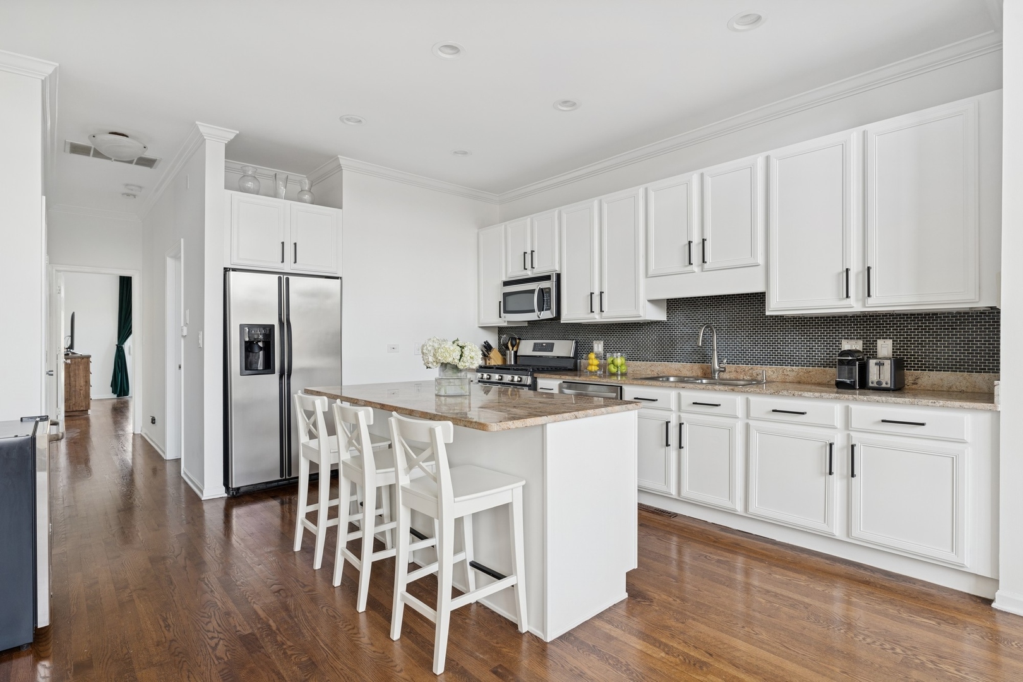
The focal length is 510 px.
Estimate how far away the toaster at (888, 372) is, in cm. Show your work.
Edge pixels: (867, 374), (904, 374)
True span ≈ 21.9 cm
Span in the image = 904 - 867 = 37 px
Depth = focal length × true span / span in the image = 510 × 21.9 / 37 = 301.9 cm
